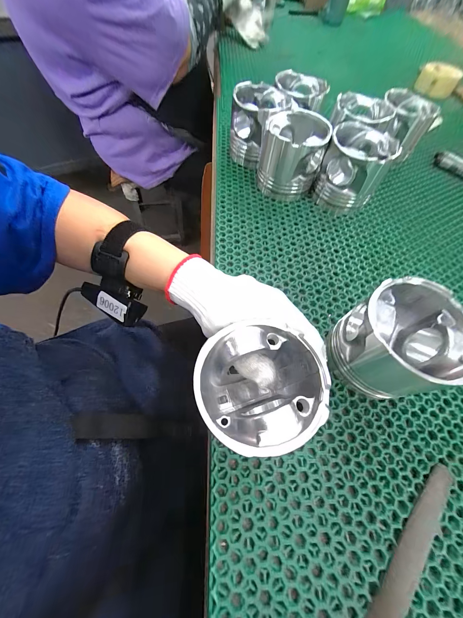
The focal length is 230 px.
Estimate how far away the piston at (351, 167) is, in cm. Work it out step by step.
Opposite edges: (372, 127), (338, 214)
True size ~ 14.6 cm
Apparent size = sqrt((372 - 338)**2 + (214 - 127)**2) = 93 px
Distance = focal length * true size / apparent size = 230 * 14.6 / 93 = 36.1 cm
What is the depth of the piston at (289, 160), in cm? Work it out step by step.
Opposite edges: (304, 109), (274, 199)
True size ~ 15.1 cm
Apparent size = sqrt((304 - 274)**2 + (199 - 109)**2) = 95 px
Distance = focal length * true size / apparent size = 230 * 15.1 / 95 = 36.6 cm
